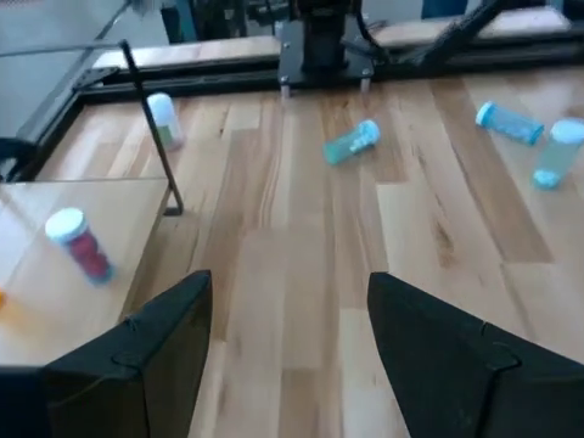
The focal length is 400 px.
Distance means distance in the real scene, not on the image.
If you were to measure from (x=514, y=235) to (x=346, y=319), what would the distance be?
0.168 metres

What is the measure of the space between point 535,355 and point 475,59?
21.78 inches

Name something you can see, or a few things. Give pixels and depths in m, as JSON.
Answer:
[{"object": "reddish-filled bottle", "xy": [79, 245], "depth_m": 0.269}]

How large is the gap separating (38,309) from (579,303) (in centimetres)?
40.4

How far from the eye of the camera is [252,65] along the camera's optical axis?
582 millimetres

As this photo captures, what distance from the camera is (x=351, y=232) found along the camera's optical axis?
0.370 meters

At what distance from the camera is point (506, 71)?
0.532 m

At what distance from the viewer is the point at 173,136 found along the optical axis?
47.1 centimetres

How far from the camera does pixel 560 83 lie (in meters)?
0.506

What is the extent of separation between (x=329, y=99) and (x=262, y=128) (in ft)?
0.338

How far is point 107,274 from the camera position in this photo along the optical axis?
0.296 meters

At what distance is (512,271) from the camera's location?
0.329 meters

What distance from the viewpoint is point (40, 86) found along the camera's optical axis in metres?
2.519

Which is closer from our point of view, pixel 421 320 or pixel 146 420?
pixel 146 420

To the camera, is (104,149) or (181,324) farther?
(104,149)

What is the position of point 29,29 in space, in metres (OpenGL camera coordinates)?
(-2.292, 1.657, -3.258)

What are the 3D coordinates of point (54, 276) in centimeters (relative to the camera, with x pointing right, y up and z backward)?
(-19.1, -4.6, -30.1)

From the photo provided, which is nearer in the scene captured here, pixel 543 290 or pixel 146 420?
pixel 146 420
